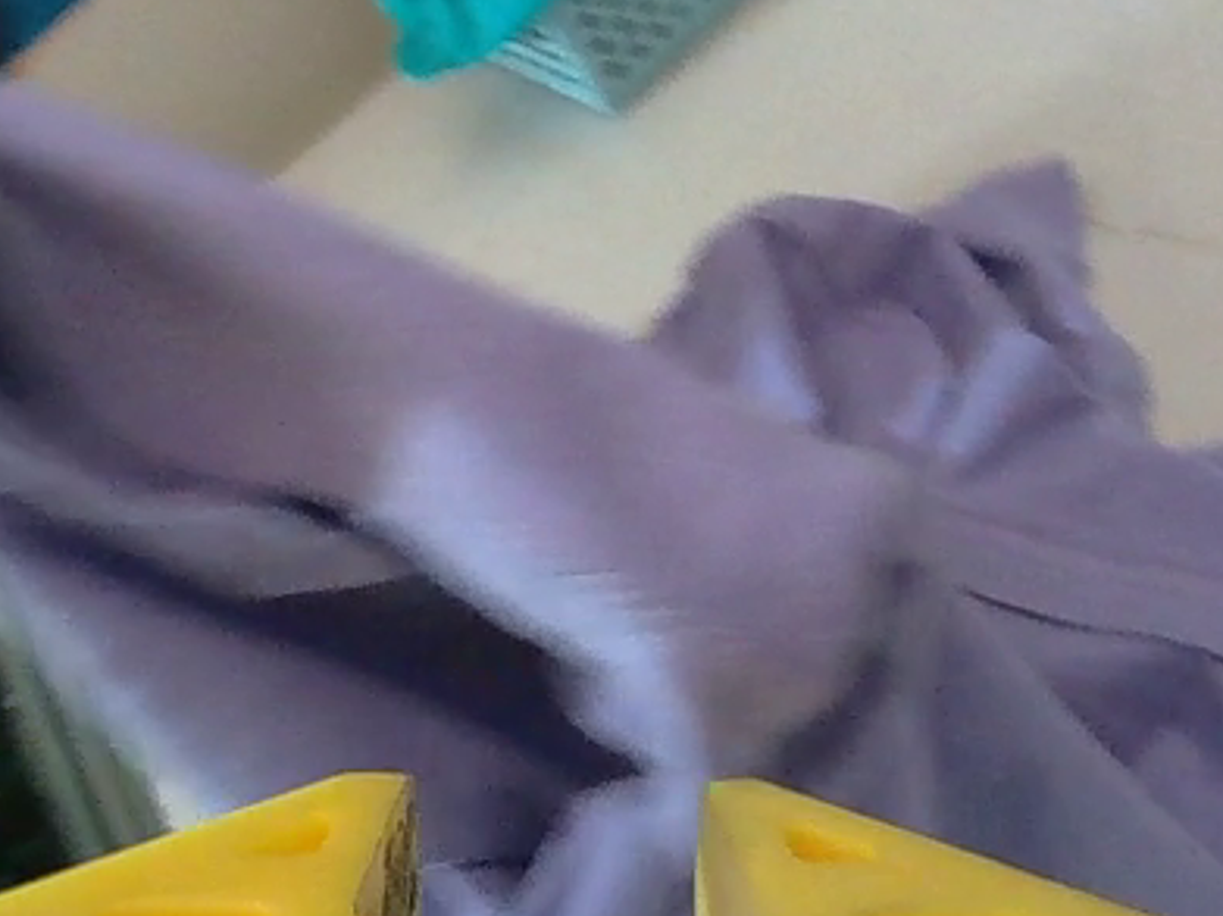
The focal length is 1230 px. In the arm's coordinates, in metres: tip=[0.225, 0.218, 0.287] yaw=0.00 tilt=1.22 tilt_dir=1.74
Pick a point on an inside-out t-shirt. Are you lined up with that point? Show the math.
Inside-out t-shirt: pixel (486, 489)
Where the gripper would land if it went straight down: below the image
Error right in the image ≈ -0.003 m
Error up in the image ≈ 0.029 m
Image right, in the arm's axes = (cos(yaw), sin(yaw)) = (cos(0.00), sin(0.00)) = (1.000, 0.000)
Image up, in the arm's axes = (-sin(yaw), cos(yaw)) = (0.000, 1.000)
Move = error right * image right + error up * image up = -0.003 * (1.000, 0.000) + 0.029 * (0.000, 1.000) = (-0.003, 0.029) m
New position = tip + move = (0.225, 0.218) + (-0.003, 0.029) = (0.222, 0.247) m
Length of the move = sqrt((-0.003)^2 + 0.029^2) = 0.029 m
Lined up (within 0.02 m)? 0.029 >= 0.02, so no
